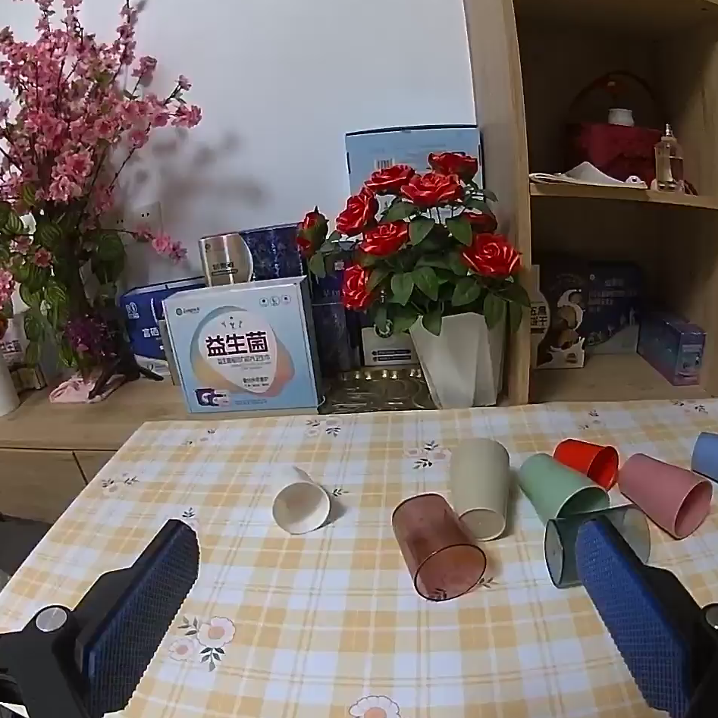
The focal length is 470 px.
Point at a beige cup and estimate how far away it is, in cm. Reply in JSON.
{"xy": [482, 486], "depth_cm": 47.7}
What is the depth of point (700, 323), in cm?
77.9
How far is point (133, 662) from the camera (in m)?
0.072
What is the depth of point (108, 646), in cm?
6.5
